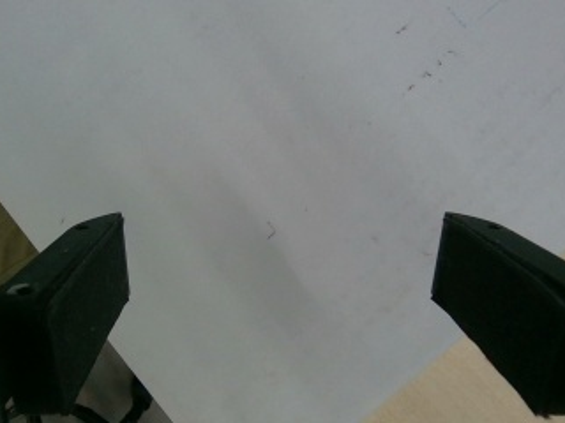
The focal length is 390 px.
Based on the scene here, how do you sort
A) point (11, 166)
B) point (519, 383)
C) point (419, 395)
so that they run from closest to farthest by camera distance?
point (519, 383) < point (11, 166) < point (419, 395)

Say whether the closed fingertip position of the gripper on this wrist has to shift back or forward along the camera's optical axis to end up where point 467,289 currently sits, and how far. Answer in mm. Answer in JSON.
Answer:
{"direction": "back", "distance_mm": 21}

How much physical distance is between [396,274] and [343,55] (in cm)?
11.8

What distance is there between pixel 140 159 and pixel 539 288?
0.177 metres

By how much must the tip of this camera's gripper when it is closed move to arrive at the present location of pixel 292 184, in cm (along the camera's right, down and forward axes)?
(0.7, -2.1, 8.9)

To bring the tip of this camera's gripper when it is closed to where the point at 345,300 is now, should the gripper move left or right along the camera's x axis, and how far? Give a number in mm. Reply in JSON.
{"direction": "right", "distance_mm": 34}

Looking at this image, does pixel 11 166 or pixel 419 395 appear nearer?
pixel 11 166

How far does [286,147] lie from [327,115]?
2.7 cm

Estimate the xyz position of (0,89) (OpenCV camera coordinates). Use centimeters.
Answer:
(-15.1, -6.6, 19.1)

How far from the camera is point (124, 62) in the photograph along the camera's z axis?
0.646ft

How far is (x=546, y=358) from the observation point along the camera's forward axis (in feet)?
0.229

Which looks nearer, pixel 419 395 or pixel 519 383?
pixel 519 383

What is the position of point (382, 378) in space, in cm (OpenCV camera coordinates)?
(5.0, 8.5, 20.0)

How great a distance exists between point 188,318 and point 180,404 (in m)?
0.044

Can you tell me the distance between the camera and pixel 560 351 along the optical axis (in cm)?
6.8

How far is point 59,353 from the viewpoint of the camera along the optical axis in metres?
0.062

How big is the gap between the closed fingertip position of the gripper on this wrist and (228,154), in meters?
0.097

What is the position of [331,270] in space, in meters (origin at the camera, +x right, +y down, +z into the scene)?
(0.024, 0.030, 0.201)

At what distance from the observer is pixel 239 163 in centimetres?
20.0

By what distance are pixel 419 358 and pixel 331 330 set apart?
0.154 feet

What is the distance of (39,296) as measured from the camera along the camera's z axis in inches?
2.34

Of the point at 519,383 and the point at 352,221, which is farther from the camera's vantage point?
the point at 352,221

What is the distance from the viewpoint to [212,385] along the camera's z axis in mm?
193

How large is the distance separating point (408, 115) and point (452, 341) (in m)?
0.119

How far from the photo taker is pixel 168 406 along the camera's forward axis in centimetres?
19.0

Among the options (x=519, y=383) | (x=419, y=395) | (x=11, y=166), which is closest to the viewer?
(x=519, y=383)

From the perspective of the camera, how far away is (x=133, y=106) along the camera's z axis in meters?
0.196
